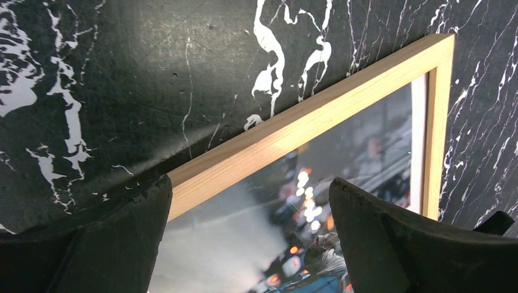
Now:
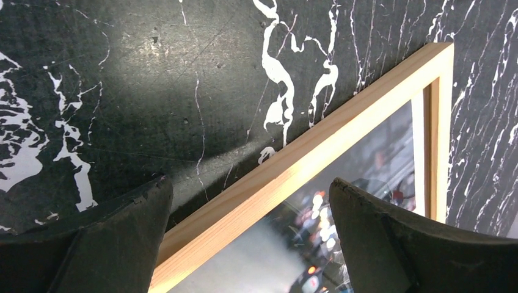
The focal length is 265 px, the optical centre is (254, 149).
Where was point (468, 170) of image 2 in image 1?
[467, 174]
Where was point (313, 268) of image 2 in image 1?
[295, 248]
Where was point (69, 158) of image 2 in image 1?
[61, 94]
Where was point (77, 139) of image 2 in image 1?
[70, 77]
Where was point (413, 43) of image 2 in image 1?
[412, 31]
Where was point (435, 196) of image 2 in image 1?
[428, 194]
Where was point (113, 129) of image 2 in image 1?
[105, 72]
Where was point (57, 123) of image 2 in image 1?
[53, 59]
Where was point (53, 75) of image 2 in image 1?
[52, 12]
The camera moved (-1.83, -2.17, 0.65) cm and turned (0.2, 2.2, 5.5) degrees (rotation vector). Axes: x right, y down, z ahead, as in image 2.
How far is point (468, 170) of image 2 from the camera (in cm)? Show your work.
Match in image 1: (467, 174)
Lens distortion: small
Without the rotation = (467, 174) rotated by (-0.2, -2.2, -5.5) degrees = (452, 155)
Parallax in x = 452 - 468 = -16 px
Pixels from centre = 452 - 254 = 198 px
Depth = (focal length * move right - pixels from centre * move ahead) / parallax = (265 * (-1.83) - 198 * 0.65) / (-16) = (-484.95 - 128.7) / (-16) = -613.65 / (-16) = 38.4 cm
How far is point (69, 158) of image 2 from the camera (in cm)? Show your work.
Match in image 1: (61, 94)
Lens distortion: small
Without the rotation = (61, 94) rotated by (-0.2, -2.2, -5.5) degrees = (41, 113)
Parallax in y = 113 - 158 = -45 px
Pixels from centre = 113 - 149 = -36 px
Depth = (focal length * move down - pixels from centre * move ahead) / parallax = (265 * (-2.17) - (-36) * 0.65) / (-45) = (-575.05 - (-23.4)) / (-45) = -551.65 / (-45) = 12.3 cm
